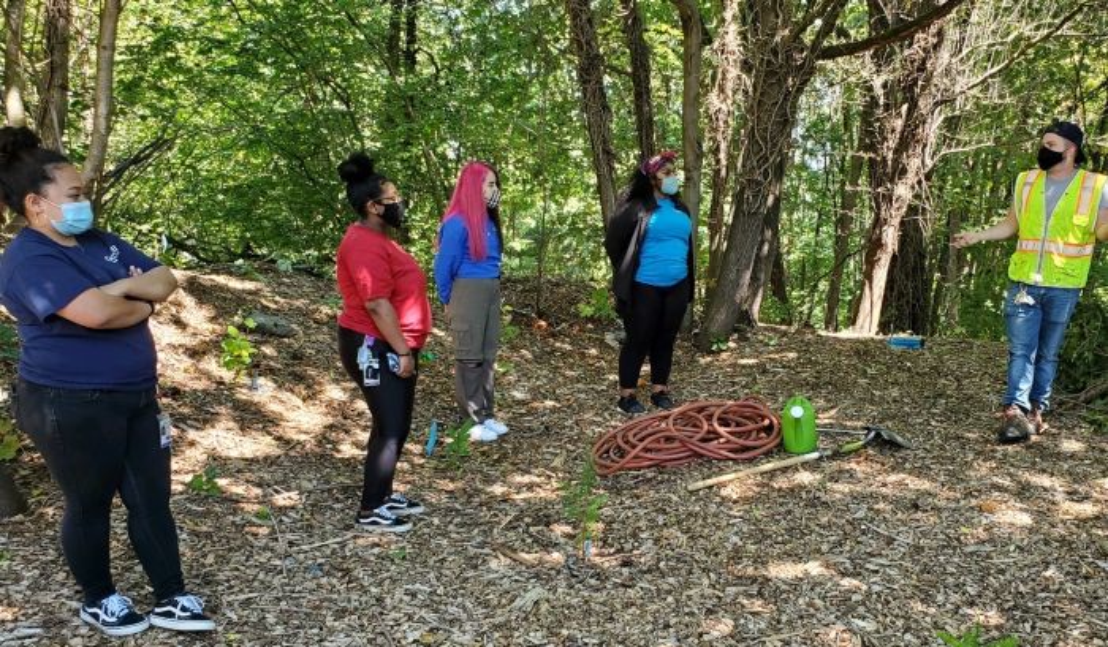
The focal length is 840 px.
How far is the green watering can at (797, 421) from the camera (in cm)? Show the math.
Opposite edges: (797, 395), (801, 454)
Actual span ≈ 31.6 cm
Span in pixels = √((801 - 797)² + (454 - 395)²) = 59 px
Depth = focal length · actual span / span in pixels = 840 · 31.6 / 59 = 449.9 cm
